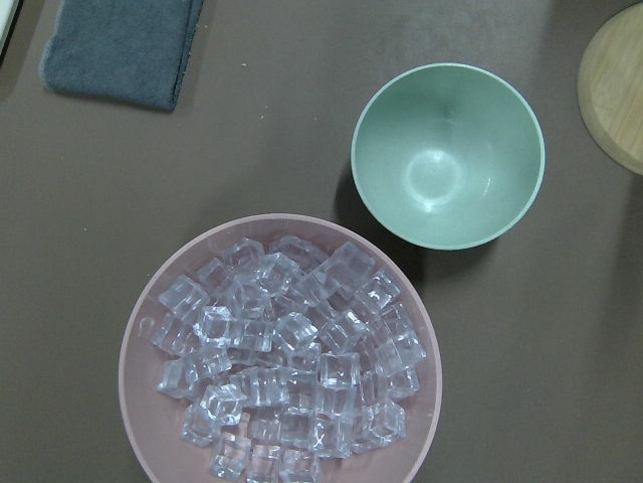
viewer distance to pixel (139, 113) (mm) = 408
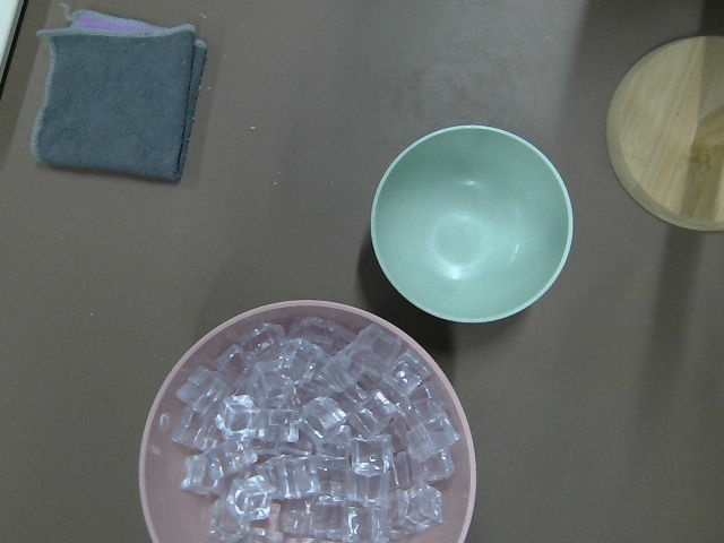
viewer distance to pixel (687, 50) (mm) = 399
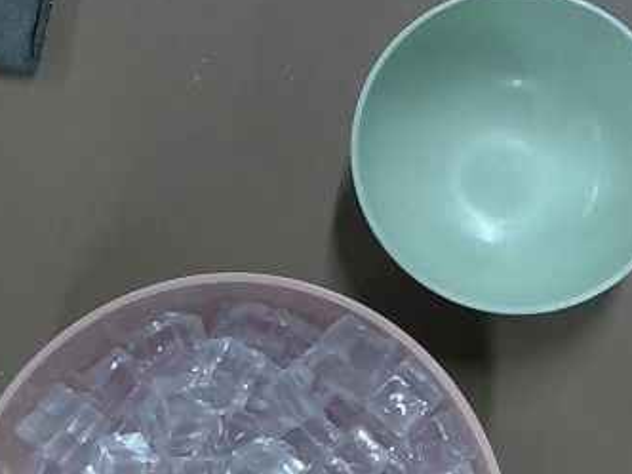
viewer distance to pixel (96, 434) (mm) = 352
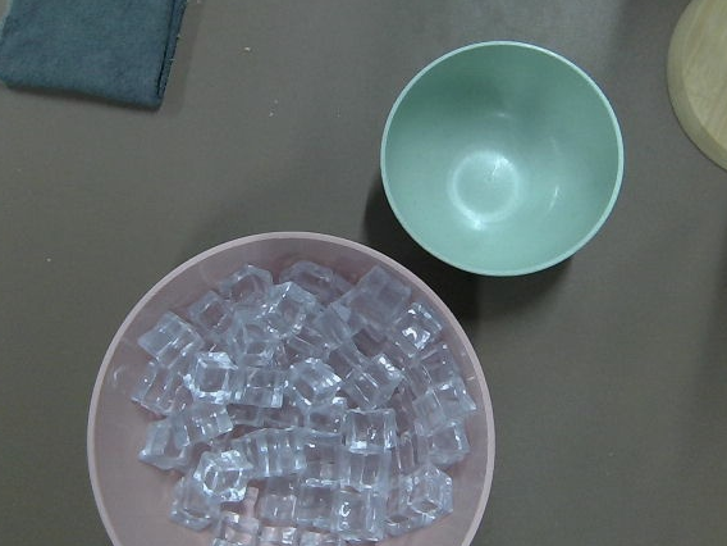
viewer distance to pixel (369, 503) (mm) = 321
